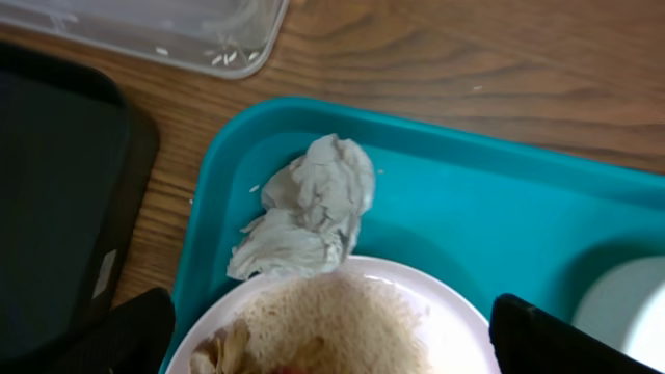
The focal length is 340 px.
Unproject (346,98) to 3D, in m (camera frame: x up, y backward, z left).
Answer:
(0.050, -0.189, -0.007)

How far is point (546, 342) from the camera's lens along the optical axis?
0.236ft

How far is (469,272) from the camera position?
0.185 meters

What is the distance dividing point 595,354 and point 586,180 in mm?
152

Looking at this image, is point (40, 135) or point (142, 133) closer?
point (142, 133)

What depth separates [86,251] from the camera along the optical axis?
18.0cm

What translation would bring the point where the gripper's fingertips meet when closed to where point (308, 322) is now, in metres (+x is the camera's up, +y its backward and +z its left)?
(-0.035, -0.076, 0.012)

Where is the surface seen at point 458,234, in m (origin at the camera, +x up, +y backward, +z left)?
(-0.025, -0.185, -0.069)

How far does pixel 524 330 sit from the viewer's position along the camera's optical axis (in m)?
0.080

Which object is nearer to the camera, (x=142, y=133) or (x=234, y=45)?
(x=142, y=133)

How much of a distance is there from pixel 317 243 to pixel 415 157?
0.077m

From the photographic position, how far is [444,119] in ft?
0.624

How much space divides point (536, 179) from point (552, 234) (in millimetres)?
32

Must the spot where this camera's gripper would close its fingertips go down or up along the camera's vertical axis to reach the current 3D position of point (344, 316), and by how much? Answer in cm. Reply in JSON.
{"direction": "down", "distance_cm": 3.2}

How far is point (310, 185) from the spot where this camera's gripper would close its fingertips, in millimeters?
54

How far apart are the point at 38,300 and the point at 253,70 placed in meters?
0.169

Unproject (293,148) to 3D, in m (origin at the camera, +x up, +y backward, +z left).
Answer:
(0.021, -0.182, 0.022)

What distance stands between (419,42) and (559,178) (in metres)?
0.107

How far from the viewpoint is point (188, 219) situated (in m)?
0.185

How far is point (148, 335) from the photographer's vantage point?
0.083 metres

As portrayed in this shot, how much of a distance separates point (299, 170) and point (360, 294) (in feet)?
0.256

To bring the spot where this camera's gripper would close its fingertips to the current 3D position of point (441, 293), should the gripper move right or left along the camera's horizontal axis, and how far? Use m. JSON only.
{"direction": "right", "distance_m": 0.055}

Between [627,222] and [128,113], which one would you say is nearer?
[128,113]

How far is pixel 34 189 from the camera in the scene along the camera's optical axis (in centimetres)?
18.0

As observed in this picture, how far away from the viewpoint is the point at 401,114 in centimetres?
18.9
